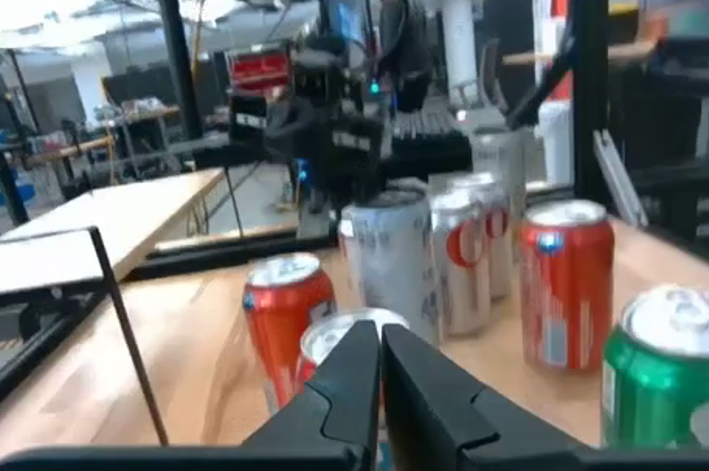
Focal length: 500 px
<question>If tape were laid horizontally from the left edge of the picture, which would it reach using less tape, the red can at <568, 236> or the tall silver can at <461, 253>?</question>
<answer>the tall silver can</answer>
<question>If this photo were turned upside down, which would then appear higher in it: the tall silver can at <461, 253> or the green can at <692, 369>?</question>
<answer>the green can</answer>
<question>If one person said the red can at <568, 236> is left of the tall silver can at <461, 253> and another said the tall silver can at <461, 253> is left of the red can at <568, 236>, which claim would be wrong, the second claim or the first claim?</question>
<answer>the first claim</answer>
